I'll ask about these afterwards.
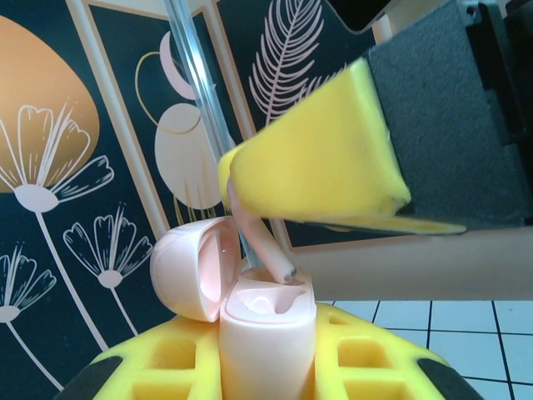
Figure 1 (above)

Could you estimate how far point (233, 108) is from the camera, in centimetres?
80.6 cm.
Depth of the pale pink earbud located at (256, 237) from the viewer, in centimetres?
8.7 cm.
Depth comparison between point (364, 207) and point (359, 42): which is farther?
Point (359, 42).
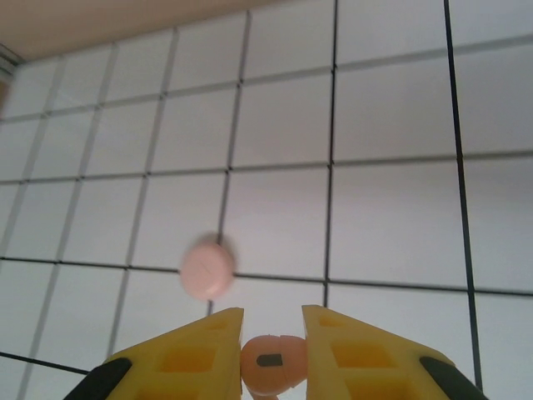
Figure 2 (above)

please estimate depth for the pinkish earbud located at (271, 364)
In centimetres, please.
8.5 cm.
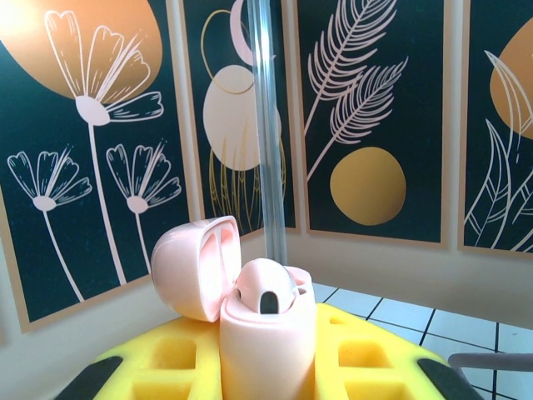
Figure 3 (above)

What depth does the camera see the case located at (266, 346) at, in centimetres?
6.0 cm.
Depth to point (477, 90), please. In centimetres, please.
59.6 cm.
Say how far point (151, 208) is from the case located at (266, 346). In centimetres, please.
59.6 cm.
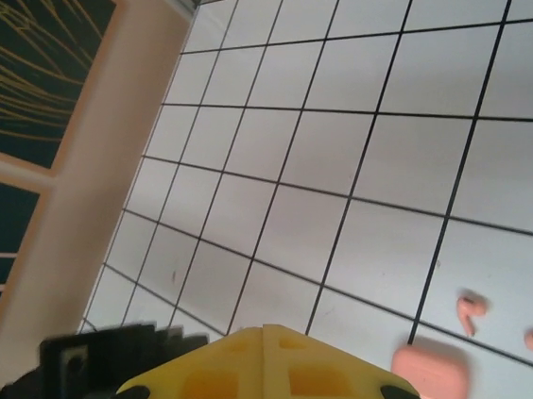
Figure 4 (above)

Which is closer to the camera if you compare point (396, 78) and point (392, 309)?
Point (392, 309).
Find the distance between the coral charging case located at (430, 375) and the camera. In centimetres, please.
30.4 cm.
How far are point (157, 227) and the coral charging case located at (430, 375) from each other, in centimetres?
42.5 cm.
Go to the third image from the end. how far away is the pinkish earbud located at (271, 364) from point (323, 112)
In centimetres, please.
26.0 cm.
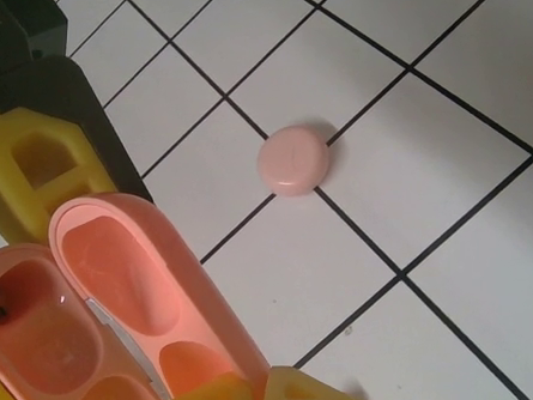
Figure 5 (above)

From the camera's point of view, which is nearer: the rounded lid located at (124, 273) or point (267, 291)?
The rounded lid located at (124, 273).
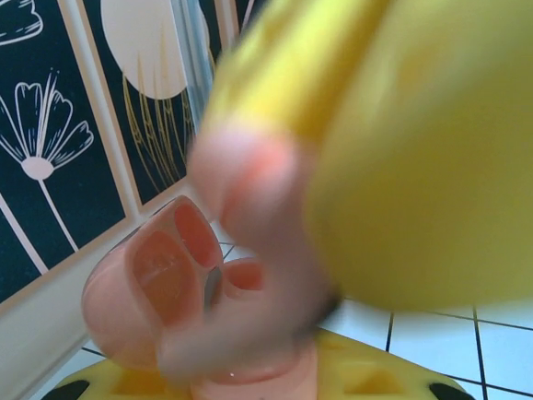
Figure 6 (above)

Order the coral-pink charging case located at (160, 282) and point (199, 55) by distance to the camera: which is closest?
The coral-pink charging case located at (160, 282).
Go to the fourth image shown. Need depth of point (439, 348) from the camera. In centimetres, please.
32.2 cm.
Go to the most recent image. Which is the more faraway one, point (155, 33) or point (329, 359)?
Point (155, 33).
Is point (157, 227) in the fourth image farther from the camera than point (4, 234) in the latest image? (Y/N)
Y.
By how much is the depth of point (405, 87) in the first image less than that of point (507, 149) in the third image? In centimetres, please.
51.6 cm.
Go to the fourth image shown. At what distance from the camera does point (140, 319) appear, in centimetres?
54.4 cm.
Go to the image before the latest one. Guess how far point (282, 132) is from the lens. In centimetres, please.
32.1 cm.
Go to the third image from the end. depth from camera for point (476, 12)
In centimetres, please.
39.1 cm.
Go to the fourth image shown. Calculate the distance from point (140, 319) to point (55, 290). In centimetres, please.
21.2 cm.
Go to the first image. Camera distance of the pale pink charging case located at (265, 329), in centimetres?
6.0 cm.
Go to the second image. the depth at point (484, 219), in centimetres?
23.4 cm.
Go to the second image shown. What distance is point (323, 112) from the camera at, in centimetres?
30.6 cm.
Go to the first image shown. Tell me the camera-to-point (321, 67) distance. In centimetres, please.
67.9 cm.
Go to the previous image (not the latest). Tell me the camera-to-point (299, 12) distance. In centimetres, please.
38.3 cm.
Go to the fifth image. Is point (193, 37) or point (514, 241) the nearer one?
Point (514, 241).
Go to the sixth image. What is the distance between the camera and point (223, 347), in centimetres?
6.1 cm.
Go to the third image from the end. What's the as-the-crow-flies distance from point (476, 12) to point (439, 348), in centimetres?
33.6 cm.
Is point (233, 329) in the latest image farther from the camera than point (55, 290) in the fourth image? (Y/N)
N.
